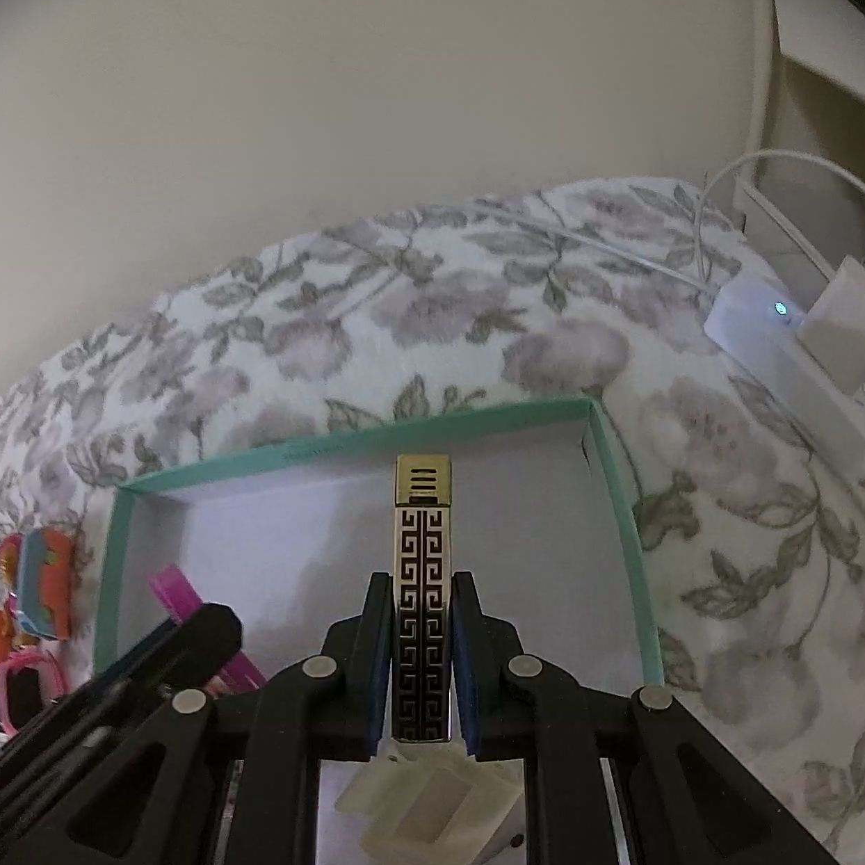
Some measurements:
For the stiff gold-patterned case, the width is 1.4 centimetres.
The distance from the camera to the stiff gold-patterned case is 11.0 centimetres.
